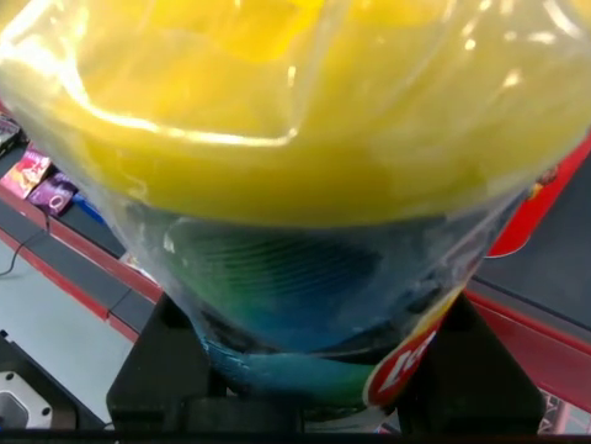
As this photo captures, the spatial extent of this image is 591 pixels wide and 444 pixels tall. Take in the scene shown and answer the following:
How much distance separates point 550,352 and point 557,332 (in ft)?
0.04

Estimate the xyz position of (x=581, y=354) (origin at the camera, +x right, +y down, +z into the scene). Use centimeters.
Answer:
(14.7, 6.8, 21.8)

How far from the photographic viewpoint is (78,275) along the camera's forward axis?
3.901 ft

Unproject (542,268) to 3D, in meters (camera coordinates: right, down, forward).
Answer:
(0.139, 0.026, 0.238)

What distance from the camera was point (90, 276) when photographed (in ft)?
3.88

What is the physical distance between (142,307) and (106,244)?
0.39 m

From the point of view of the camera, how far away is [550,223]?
25.7 cm

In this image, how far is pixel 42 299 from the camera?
1.26m

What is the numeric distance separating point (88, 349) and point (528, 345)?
123.3 cm

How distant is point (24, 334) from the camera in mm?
1207

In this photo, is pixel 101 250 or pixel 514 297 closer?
pixel 514 297

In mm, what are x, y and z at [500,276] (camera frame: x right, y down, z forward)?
(115, 31, 237)

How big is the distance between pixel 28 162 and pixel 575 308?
1.04m

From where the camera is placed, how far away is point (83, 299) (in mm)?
1179

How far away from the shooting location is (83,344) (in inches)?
46.00

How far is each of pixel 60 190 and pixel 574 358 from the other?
3.024ft

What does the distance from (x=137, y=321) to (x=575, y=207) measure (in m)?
1.06

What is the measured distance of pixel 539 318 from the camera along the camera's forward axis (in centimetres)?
22.4

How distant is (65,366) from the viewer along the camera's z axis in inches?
44.92
